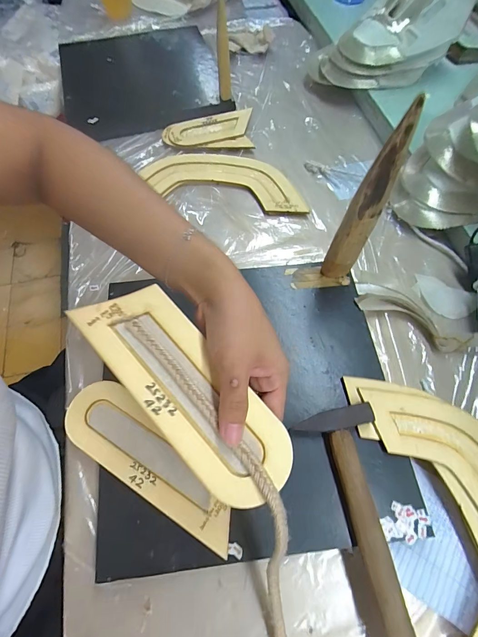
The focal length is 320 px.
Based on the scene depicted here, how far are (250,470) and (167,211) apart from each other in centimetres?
20.9

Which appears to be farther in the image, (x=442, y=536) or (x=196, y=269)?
(x=442, y=536)

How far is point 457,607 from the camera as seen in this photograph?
0.276 m

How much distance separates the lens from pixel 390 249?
17.72 inches

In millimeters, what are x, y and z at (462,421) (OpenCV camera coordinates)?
(223, 103, 317)

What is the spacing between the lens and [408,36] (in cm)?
52.7

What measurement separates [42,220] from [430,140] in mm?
1420

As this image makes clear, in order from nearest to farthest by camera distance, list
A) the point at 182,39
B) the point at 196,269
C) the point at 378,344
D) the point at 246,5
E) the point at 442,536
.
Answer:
the point at 196,269
the point at 442,536
the point at 378,344
the point at 182,39
the point at 246,5

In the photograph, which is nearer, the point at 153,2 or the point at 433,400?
the point at 433,400

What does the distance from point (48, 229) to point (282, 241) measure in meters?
1.267

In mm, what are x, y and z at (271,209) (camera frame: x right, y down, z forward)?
(48, -165, 480)

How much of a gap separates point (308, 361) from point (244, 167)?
1.120 ft

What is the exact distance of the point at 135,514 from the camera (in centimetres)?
28.8

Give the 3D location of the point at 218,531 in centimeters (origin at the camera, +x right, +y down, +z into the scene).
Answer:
(-1.8, 18.9, 28.1)

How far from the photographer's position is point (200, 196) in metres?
0.501

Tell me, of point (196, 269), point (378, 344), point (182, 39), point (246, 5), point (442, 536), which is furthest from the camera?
point (246, 5)

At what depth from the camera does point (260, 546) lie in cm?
27.7

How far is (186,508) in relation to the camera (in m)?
0.289

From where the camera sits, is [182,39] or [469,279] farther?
[182,39]

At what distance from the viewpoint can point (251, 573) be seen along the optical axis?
0.952ft

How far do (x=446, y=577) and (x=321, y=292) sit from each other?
30.0cm

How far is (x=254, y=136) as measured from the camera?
551mm

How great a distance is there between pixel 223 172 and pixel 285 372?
39.3 cm
